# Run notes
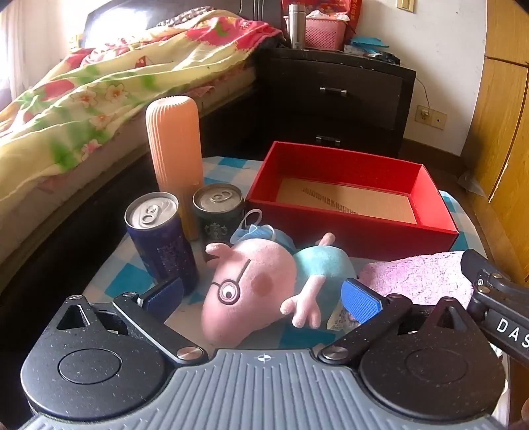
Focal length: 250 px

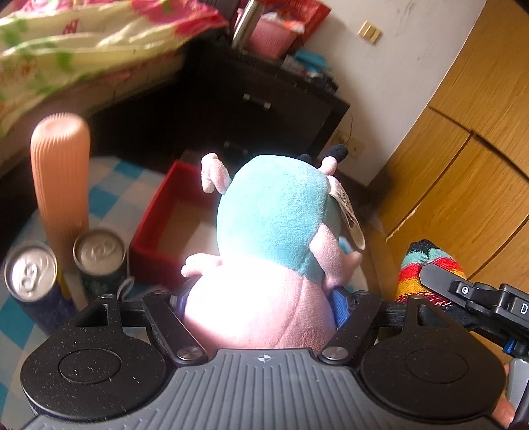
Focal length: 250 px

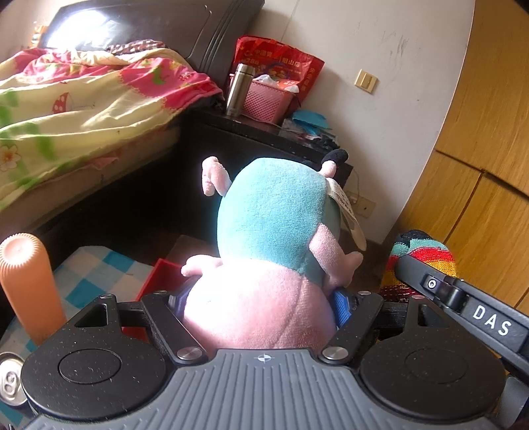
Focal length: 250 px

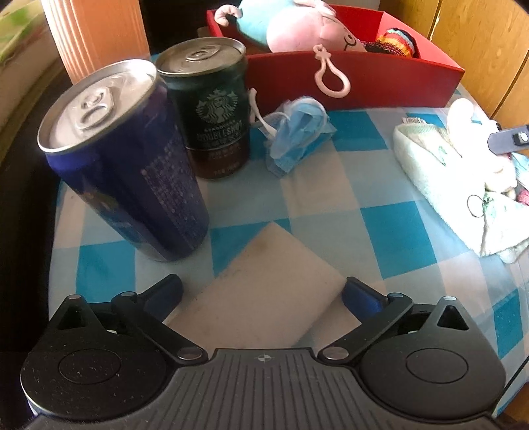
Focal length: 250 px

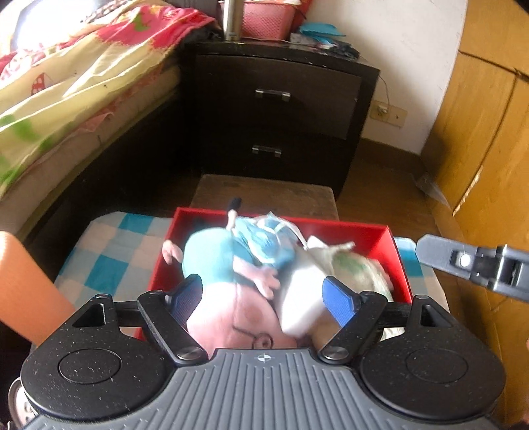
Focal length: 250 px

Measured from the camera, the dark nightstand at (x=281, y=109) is 62 centimeters away.
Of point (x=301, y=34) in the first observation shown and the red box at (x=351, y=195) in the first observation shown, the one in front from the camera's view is the red box at (x=351, y=195) in the first observation shown.
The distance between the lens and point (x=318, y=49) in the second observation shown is 88 centimeters.
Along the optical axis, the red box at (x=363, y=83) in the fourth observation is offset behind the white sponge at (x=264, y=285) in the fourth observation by 6 centimeters.
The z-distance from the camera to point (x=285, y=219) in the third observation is 11 centimeters.
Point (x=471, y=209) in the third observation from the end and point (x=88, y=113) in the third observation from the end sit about 114 centimeters from each other.
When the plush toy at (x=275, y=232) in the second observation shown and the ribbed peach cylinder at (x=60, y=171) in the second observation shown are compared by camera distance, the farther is the ribbed peach cylinder.
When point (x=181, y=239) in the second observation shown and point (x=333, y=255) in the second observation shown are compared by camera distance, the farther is point (x=181, y=239) in the second observation shown.
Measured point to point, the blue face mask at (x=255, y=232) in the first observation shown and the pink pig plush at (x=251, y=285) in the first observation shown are 6 centimeters apart.
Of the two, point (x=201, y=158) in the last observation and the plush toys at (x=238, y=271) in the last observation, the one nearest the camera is the plush toys at (x=238, y=271) in the last observation.
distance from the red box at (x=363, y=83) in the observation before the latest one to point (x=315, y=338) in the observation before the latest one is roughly 22 centimeters
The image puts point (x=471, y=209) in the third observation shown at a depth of 61 centimeters.
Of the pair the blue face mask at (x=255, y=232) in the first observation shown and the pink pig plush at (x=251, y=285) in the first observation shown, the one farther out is the blue face mask.
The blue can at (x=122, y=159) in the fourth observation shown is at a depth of 7 centimeters.
